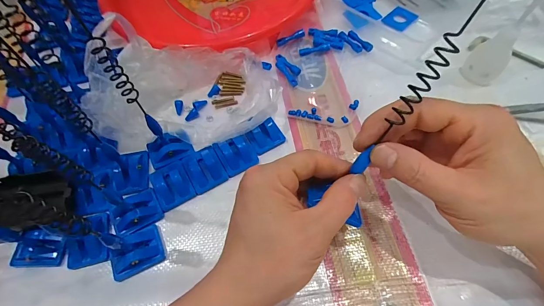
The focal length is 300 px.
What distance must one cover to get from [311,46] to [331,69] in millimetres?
43

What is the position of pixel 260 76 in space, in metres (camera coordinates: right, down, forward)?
(-0.013, -0.087, 0.336)

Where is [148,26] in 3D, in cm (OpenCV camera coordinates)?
(-16.6, -17.0, 39.9)

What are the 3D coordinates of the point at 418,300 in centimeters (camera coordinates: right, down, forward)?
(11.3, 11.4, 22.9)

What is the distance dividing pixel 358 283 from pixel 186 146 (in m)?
0.206

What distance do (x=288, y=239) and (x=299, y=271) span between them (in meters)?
0.021

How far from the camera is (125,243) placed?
24.6cm

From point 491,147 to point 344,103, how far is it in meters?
0.170

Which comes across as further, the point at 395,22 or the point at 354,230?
the point at 395,22

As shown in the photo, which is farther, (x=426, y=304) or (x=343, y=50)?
(x=343, y=50)

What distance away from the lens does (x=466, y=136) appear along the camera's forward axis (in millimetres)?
180

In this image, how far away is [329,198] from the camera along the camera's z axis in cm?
19.5

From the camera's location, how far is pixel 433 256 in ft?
0.799

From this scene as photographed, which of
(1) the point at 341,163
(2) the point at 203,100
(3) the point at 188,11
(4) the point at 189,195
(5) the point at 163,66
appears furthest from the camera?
(3) the point at 188,11

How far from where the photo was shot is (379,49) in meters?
0.362

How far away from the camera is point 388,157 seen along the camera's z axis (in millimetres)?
194

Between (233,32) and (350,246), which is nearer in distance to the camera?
(350,246)

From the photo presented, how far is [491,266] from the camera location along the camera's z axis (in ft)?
0.780

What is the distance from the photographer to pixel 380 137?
0.650 feet

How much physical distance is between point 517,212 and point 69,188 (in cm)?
33.7

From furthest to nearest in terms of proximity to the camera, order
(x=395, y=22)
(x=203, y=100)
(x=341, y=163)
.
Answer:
1. (x=395, y=22)
2. (x=203, y=100)
3. (x=341, y=163)

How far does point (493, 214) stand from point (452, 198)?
2.1 centimetres

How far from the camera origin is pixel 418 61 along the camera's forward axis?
0.351 m
